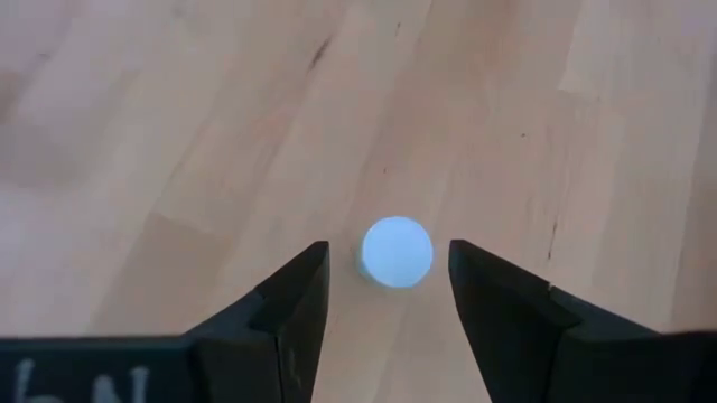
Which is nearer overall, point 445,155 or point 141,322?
point 141,322

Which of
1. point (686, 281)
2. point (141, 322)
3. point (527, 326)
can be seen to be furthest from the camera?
point (686, 281)

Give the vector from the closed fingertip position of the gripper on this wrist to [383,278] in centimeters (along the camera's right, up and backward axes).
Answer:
(-0.1, -1.0, -2.2)

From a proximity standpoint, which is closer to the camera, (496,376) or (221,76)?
(496,376)

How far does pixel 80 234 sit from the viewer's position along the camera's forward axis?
0.18 m

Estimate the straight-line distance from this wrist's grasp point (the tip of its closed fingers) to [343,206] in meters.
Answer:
0.09

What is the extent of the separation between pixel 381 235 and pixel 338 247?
62 mm

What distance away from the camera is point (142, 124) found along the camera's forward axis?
7.88 inches

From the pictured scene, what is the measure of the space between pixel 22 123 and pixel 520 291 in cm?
25.5

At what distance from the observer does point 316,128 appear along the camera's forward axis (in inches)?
8.16

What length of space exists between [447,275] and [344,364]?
70mm

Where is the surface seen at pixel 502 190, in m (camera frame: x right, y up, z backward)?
(0.082, 0.005, -0.207)

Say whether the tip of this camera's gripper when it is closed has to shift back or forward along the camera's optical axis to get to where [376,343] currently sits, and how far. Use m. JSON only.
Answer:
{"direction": "forward", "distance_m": 0.074}

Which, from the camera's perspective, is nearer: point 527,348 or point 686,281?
point 527,348

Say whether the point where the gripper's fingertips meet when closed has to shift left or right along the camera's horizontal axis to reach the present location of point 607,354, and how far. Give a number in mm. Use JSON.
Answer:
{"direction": "right", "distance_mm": 25}

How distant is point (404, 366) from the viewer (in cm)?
18.2

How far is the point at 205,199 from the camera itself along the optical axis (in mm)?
193

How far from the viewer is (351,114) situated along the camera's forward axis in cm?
21.1

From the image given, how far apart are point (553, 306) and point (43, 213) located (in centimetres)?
23.2

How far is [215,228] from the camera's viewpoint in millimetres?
190

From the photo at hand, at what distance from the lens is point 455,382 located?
7.17 inches

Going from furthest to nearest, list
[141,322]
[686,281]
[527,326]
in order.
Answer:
1. [686,281]
2. [141,322]
3. [527,326]

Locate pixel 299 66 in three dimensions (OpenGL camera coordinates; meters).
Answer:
(-0.035, 0.079, -0.215)

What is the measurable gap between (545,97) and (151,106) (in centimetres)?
23.3

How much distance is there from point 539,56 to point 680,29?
106 millimetres

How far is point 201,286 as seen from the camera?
18.3 centimetres

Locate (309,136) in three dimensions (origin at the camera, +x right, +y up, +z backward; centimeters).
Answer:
(-2.8, 3.6, -20.6)
